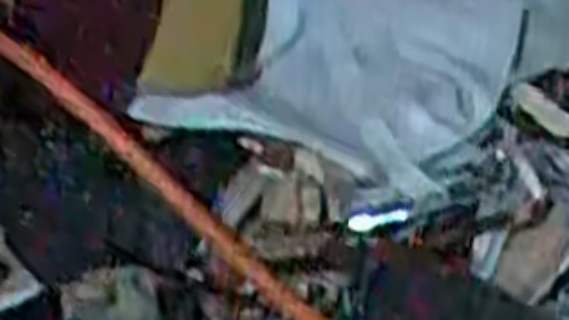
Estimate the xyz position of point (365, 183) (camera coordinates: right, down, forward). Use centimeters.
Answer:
(7.3, 2.1, 125.2)

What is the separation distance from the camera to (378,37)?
132.4 cm

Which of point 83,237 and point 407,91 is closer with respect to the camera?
point 83,237

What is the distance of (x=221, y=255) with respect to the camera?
1.157 m

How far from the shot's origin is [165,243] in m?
1.137

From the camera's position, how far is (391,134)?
1269 millimetres

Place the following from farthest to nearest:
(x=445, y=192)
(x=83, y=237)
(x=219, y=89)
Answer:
(x=219, y=89), (x=445, y=192), (x=83, y=237)

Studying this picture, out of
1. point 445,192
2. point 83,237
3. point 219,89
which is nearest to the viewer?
point 83,237

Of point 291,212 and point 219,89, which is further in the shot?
point 219,89

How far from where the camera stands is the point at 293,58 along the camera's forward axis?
1.312m

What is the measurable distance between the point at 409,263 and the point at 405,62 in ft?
0.733

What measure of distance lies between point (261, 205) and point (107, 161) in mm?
150

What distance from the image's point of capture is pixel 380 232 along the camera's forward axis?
1250 millimetres

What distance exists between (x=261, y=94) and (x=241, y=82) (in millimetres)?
28

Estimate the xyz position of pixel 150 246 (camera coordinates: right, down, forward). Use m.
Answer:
(-0.106, 0.070, 1.134)

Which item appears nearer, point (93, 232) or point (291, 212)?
point (93, 232)

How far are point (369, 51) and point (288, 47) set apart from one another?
0.076 metres

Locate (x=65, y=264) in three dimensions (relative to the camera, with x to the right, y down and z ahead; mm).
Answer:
(-170, 82, 1114)

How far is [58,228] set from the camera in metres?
1.109

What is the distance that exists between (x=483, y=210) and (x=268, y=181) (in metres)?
0.192

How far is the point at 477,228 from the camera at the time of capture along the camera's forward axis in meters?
1.229

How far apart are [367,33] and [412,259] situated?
22.4 cm

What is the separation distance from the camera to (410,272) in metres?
1.218
